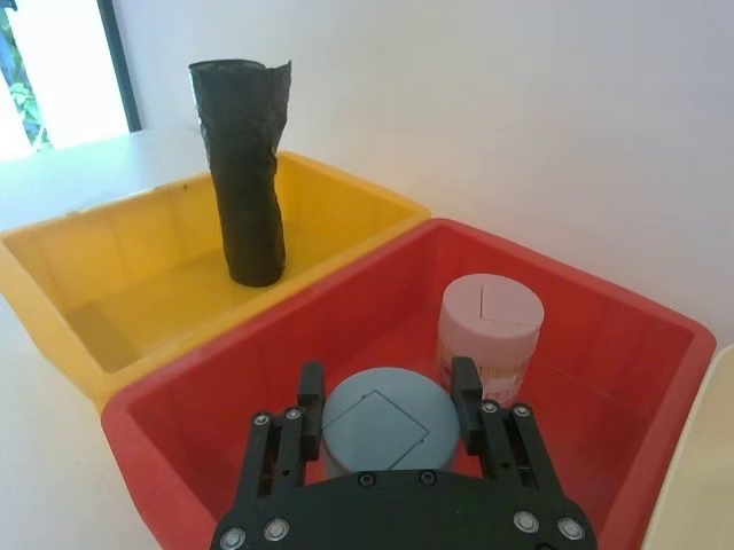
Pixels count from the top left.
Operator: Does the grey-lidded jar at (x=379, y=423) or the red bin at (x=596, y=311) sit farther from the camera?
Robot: The red bin
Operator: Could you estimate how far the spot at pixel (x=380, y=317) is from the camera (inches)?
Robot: 11.9 in
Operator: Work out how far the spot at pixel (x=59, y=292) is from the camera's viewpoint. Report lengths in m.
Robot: 0.323 m
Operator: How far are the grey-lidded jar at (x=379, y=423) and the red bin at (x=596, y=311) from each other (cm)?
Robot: 17.2 cm
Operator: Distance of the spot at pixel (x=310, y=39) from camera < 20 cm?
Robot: No
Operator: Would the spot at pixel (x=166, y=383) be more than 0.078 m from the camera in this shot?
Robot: Yes
